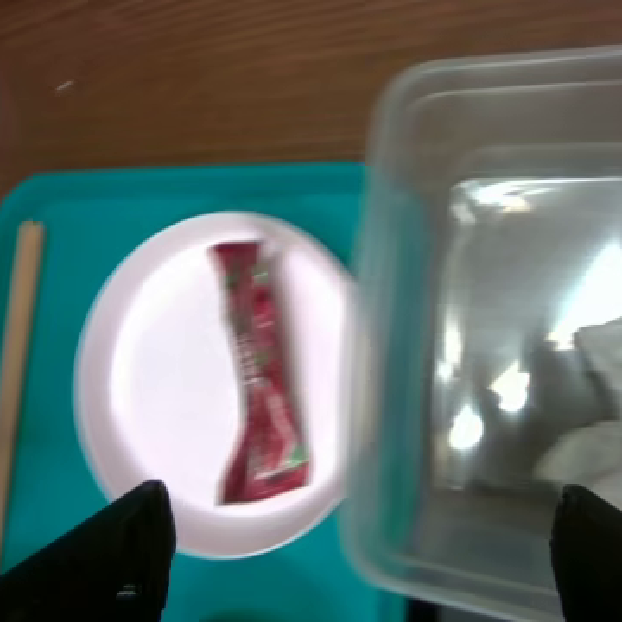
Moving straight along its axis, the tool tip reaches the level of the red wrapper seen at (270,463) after 6.7 in.
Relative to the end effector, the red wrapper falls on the left.
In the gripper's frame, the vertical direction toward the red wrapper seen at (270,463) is down.
